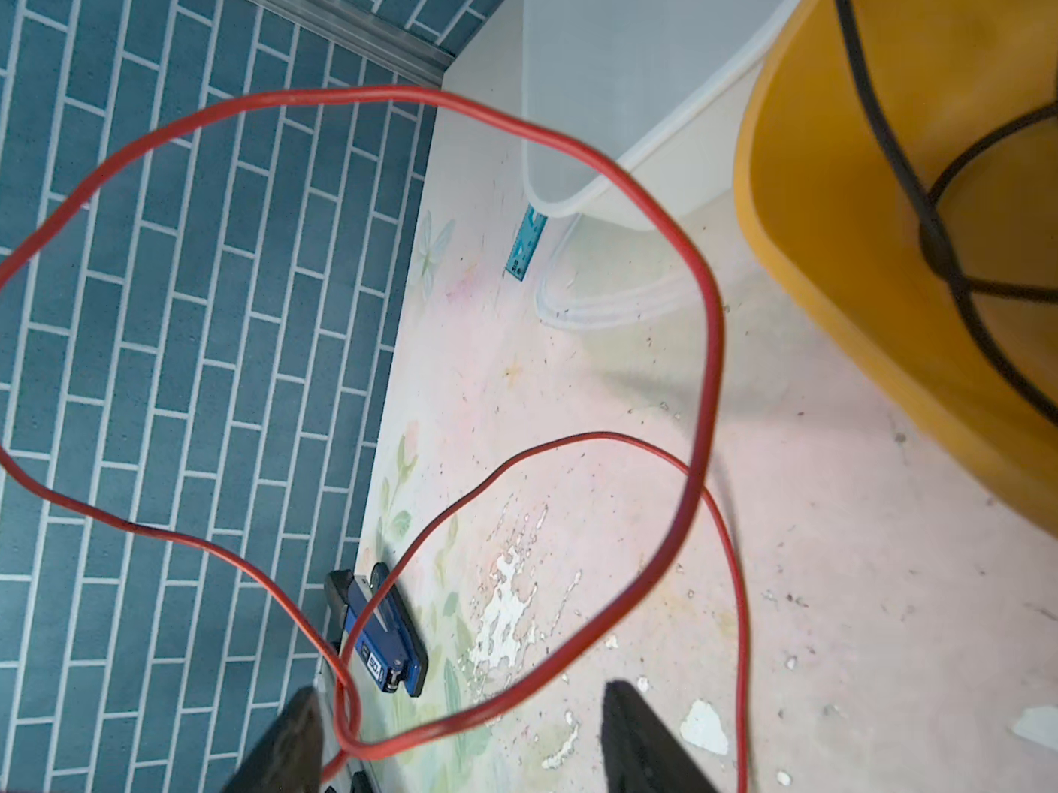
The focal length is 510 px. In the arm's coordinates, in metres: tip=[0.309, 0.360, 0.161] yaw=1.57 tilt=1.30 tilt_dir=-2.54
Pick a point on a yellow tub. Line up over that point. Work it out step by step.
Yellow tub: at (962, 14)
Going straight down, the gripper lands at: (881, 695)
Gap right in the picture ≈ 0.088 m
Gap up in the picture ≈ 0.158 m
Picture right, in the arm's axes = (cos(yaw), sin(yaw)) = (cos(1.57), sin(1.57)) = (0.001, 1.000)
Picture up, in the arm's axes = (-sin(yaw), cos(yaw)) = (-1.000, 0.001)
Move = gap right × picture right + gap up × picture up = 0.088 × (0.001, 1.000) + 0.158 × (-1.000, 0.001) = (-0.158, 0.088) m
Target = tip + move = (0.309, 0.360) + (-0.158, 0.088) = (0.151, 0.448) m
Length of the move = √((-0.158)² + 0.088²) = 0.181 m
Lined up before moving (within 0.02 m)? 0.181 ≥ 0.02, so no
